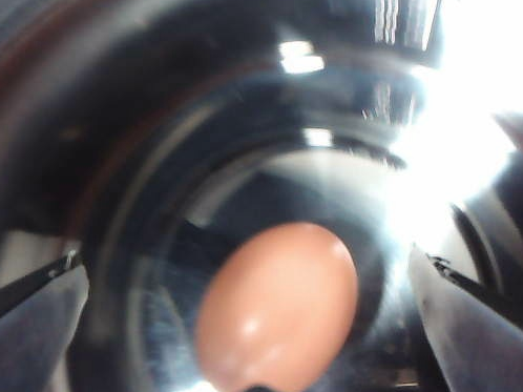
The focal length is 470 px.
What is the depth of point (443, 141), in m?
0.162
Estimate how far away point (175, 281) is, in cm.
18.4
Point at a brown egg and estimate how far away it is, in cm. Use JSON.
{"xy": [277, 311], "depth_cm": 12.6}
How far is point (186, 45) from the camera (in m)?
0.162
